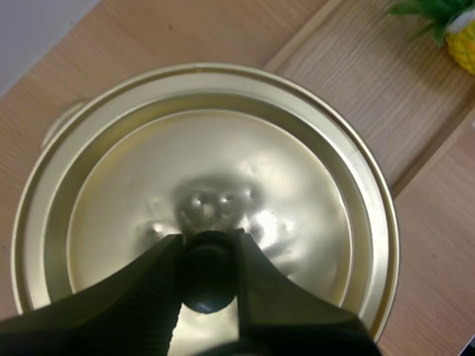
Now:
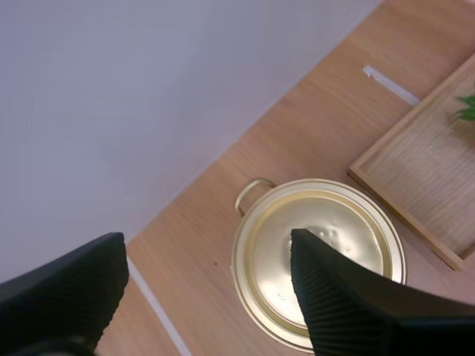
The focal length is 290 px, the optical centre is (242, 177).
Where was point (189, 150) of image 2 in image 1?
out of view
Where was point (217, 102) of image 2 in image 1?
out of view
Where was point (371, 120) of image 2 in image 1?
[276, 11]
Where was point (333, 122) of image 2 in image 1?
[222, 12]
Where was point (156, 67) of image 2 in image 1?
out of view
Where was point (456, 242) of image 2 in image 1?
hidden
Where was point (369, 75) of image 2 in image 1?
out of view
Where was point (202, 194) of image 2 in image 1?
[2, 135]
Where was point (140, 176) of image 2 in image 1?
out of view
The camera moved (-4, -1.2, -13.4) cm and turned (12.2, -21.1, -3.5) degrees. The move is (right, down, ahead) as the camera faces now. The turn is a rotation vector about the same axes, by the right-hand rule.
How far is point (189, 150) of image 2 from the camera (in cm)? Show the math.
Match in image 1: out of view, so can't triangulate
Depth by eye ~ 37.5 cm
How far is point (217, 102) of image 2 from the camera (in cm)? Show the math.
Match in image 1: out of view, so can't triangulate
Depth by eye ~ 34.0 cm
